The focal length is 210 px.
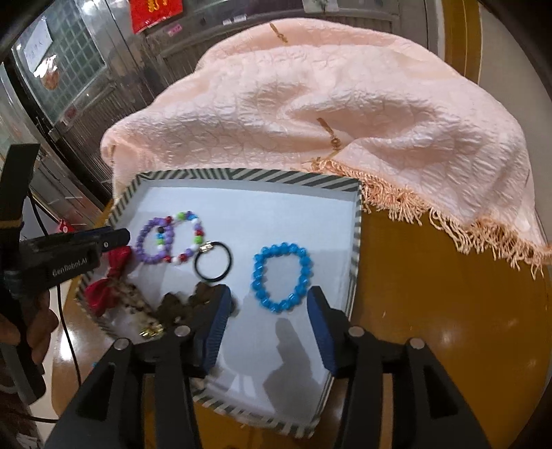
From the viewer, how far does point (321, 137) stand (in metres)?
0.24

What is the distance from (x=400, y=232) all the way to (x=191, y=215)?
0.799ft

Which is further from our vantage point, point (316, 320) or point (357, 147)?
point (357, 147)

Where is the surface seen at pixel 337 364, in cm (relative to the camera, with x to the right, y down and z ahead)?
(2.6, 4.7, 6.4)

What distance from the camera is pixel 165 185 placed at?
302mm

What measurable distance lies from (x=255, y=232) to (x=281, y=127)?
0.442ft

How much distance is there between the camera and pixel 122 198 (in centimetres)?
27.5

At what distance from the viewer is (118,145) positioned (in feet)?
0.93

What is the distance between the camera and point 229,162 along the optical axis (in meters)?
0.30

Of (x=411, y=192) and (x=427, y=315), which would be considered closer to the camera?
(x=427, y=315)

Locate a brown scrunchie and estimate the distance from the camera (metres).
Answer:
(179, 304), 0.178 metres

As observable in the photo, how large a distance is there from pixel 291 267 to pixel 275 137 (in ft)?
0.53

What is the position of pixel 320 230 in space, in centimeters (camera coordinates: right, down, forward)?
(5.4, -0.6, 21.1)

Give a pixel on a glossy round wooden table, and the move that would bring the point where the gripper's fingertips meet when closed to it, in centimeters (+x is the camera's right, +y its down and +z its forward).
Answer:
[431,311], offset (15.4, 3.4, 1.5)

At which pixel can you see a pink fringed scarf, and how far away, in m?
[328,104], 0.203 m

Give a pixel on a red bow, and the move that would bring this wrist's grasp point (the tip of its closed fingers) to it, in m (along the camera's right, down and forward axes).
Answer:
[104,287], offset (-0.217, 0.031, 0.084)

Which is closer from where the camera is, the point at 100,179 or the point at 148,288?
the point at 148,288

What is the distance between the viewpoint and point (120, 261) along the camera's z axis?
231mm

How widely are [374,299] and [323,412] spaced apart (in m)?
0.11

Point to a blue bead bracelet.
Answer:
(281,273)

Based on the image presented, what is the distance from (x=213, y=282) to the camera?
20.7 cm

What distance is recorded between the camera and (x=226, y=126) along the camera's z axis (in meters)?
0.24

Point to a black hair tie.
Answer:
(214, 261)
